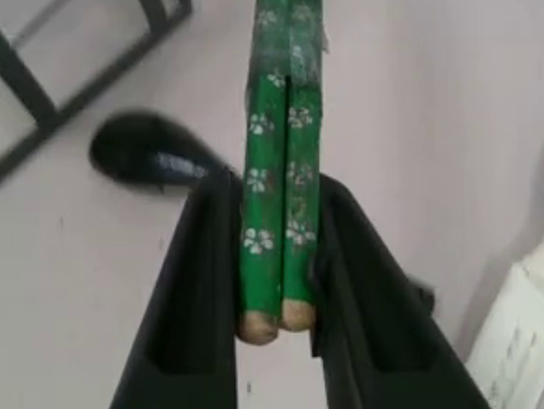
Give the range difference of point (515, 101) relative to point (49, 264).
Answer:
~4.2 cm
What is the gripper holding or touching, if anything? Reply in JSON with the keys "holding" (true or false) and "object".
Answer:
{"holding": true, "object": "a pair of green sticks with white flowers, which look like chopsticks"}
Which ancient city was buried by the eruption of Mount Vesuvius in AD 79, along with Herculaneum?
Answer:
Pompeii
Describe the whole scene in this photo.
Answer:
Two black gripper fingers reach in from the bottom of the picture and close around a pair of green sticks with a white flower pattern and tan ends. Behind them, on a pale surface, is a rounded black object that looks like the bowl of a spoon. There is a dark frame at the top left and a whitish object at the right edge.
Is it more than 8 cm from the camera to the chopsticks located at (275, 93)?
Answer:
Yes
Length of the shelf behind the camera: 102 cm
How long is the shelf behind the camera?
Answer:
The shelf behind the camera is 102 cm long.
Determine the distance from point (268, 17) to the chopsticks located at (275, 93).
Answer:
~2.0 cm
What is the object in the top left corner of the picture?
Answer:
It is part of a dark frame made of straight bars.
